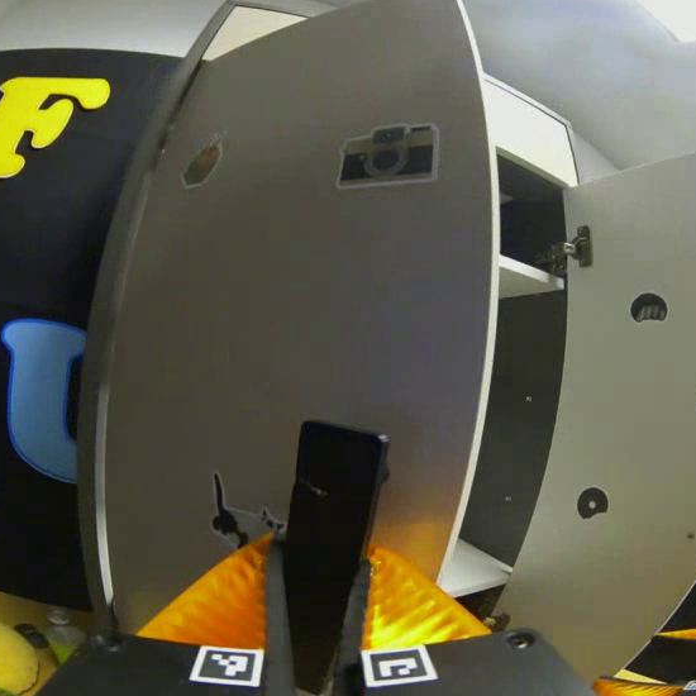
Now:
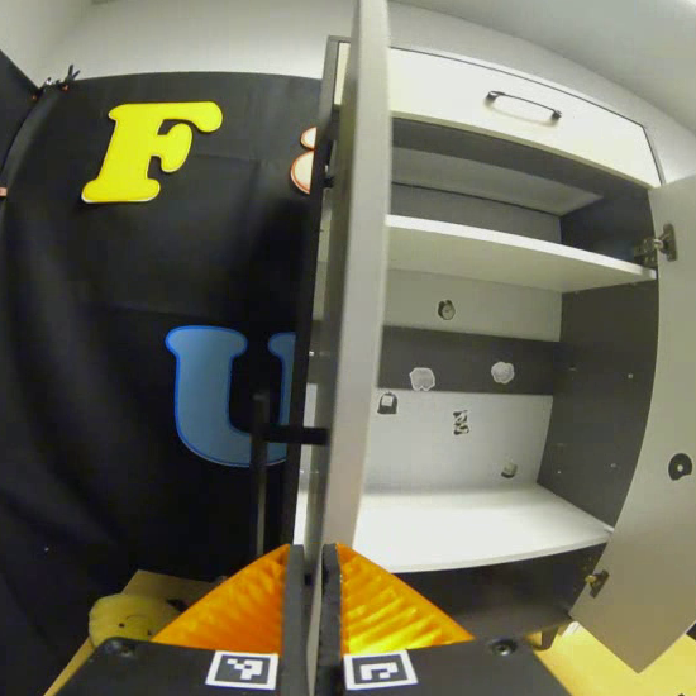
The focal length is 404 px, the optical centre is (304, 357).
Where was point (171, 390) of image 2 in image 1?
[5, 389]
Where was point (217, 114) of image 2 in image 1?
[104, 92]
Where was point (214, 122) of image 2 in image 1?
[99, 99]
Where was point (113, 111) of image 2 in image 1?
[5, 84]
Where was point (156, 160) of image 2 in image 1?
[28, 135]
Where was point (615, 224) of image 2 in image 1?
[519, 227]
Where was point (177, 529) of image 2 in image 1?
[16, 549]
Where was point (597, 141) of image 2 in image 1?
[511, 130]
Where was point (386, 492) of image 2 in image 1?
hidden
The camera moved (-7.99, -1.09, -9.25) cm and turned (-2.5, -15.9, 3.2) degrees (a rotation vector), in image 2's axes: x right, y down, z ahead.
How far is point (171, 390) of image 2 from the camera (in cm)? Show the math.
Match in image 1: (5, 389)
Lens distortion: too large to triangulate
Depth: about 78.0 cm
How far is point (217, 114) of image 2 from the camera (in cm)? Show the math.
Match in image 1: (104, 92)
Lens distortion: too large to triangulate
Depth: about 76.4 cm
